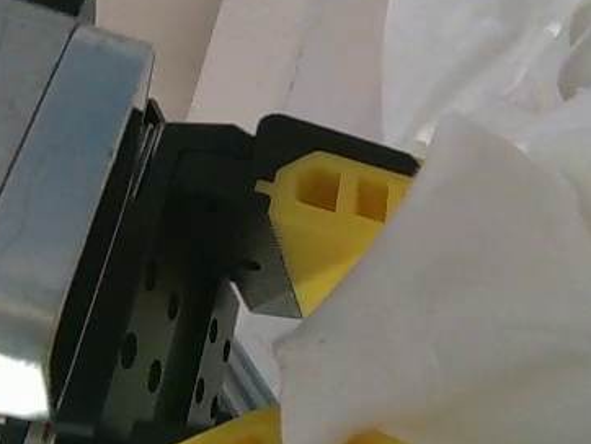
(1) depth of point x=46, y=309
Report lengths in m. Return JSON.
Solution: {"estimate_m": 0.080}
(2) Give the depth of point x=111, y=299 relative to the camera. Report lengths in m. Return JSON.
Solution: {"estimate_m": 0.117}
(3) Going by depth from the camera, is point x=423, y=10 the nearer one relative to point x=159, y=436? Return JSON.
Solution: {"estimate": false}
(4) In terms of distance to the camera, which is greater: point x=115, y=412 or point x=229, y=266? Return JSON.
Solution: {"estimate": "point x=229, y=266"}
